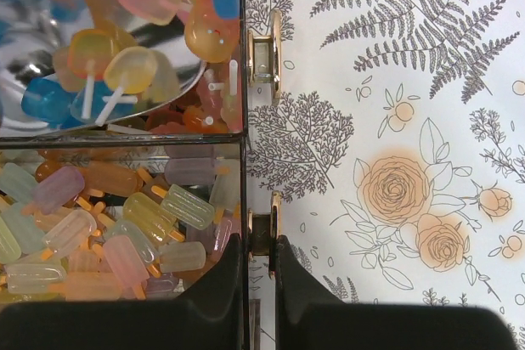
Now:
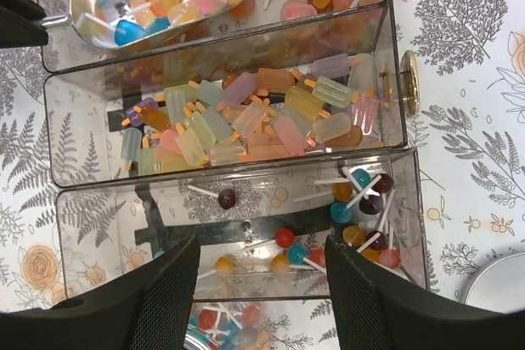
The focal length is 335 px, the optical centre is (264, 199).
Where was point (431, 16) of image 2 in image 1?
[268, 128]
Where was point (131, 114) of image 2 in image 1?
out of view
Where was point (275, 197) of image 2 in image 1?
hidden
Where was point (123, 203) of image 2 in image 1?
out of view
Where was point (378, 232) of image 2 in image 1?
out of view
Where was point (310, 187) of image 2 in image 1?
hidden
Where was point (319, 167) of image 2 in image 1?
hidden
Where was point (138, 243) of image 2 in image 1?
out of view
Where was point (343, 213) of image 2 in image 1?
out of view
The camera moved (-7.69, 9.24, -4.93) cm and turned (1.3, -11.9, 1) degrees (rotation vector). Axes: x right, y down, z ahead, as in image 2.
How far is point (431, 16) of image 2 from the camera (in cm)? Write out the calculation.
In image 1: (268, 128)
Lens distortion: small
Without the rotation = (268, 128) rotated by (-1.3, 11.9, -1) degrees = (337, 134)
Parallax in y = 134 - 16 = 118 px
Pixels from centre = 134 - 199 = -65 px
Depth = (focal length * move down - pixels from centre * move ahead) / parallax = (335 * 9.24 - (-65) * (-4.93)) / 118 = (3095.4 - 320.45) / 118 = 2774.95 / 118 = 23.5 cm
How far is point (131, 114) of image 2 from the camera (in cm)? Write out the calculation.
In image 1: out of view, so can't triangulate
Estimated depth: about 27.2 cm
